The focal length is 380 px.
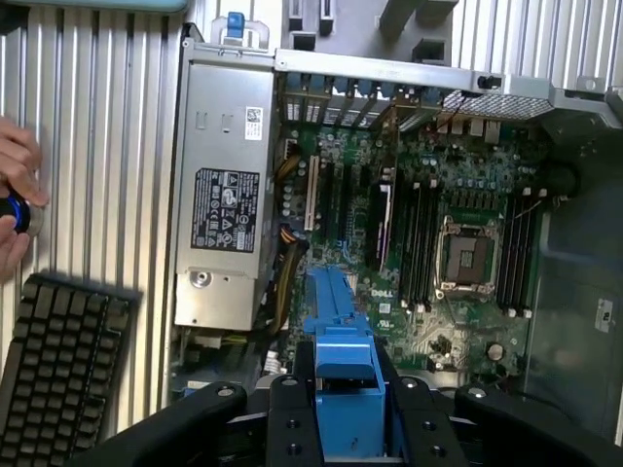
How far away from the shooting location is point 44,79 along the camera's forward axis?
455 millimetres

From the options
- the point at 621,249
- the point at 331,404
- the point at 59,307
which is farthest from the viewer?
the point at 59,307

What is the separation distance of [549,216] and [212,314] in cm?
41.4

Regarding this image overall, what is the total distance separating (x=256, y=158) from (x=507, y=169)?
329mm

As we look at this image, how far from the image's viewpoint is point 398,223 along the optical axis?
1.516 feet

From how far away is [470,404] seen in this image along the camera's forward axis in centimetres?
9.8

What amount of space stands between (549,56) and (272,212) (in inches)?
16.06

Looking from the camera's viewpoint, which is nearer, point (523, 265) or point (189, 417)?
point (189, 417)

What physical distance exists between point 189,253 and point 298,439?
248 millimetres

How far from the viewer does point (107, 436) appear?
48.2 centimetres

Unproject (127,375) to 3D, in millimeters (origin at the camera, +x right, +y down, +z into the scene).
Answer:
(-234, 174, 483)

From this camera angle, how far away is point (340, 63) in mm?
296

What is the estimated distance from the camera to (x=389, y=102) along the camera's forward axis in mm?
349

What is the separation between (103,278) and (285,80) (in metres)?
0.336

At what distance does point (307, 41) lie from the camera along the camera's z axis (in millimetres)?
429

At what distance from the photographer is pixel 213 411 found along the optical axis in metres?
0.093

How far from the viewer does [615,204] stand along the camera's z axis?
1.186 feet

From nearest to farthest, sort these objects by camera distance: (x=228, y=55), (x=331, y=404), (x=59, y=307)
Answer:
(x=331, y=404), (x=228, y=55), (x=59, y=307)

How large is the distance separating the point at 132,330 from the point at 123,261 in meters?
0.088

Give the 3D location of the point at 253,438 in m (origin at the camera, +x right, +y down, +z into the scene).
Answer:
(-0.015, 0.052, 0.098)

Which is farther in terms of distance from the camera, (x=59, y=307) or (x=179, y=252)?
(x=59, y=307)

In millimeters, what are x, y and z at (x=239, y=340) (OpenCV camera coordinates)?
(-73, 105, 394)

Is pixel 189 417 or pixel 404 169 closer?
pixel 189 417
